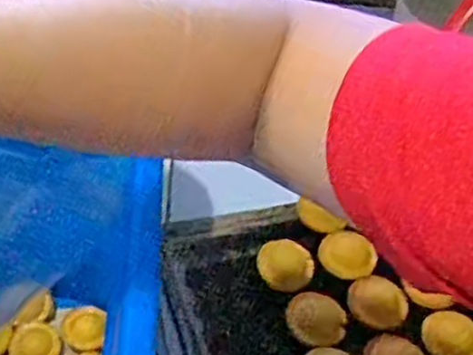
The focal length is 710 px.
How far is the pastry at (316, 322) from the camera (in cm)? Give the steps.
Endpoints: (285, 319), (347, 319)
Real span ≈ 7.0 cm
Span in the image = 347 - 285 = 62 px
Distance from the camera = focal length · real span / span in the image = 710 · 7.0 / 62 = 80.2 cm
